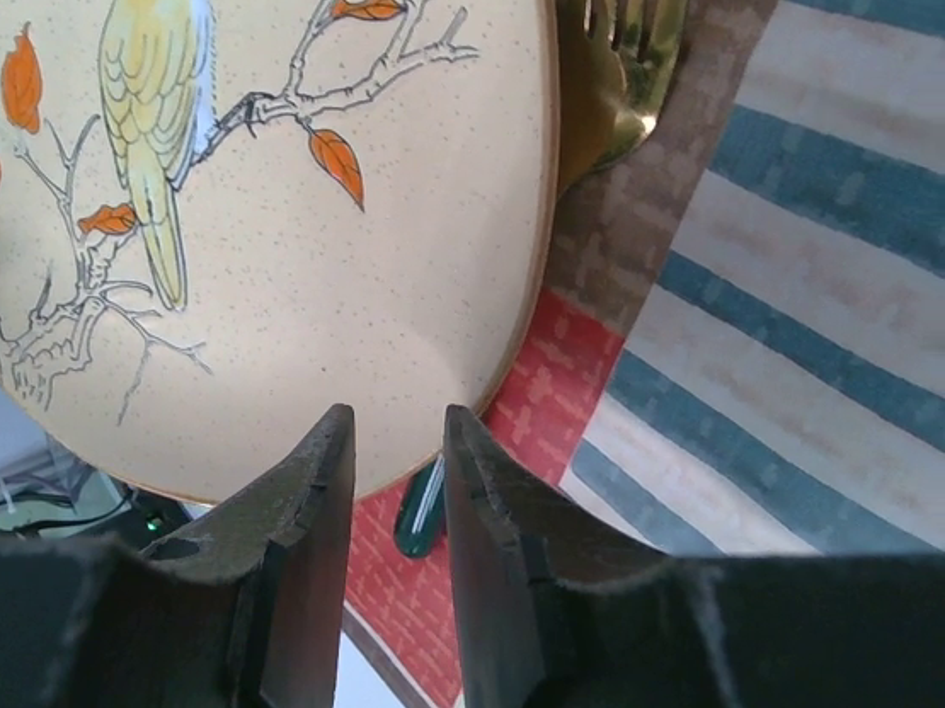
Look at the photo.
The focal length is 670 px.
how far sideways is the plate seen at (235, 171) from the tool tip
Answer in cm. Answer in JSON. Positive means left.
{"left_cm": 4.3}
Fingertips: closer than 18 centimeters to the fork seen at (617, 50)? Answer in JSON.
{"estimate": true}
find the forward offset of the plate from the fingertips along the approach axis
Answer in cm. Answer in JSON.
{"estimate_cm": 6.5}
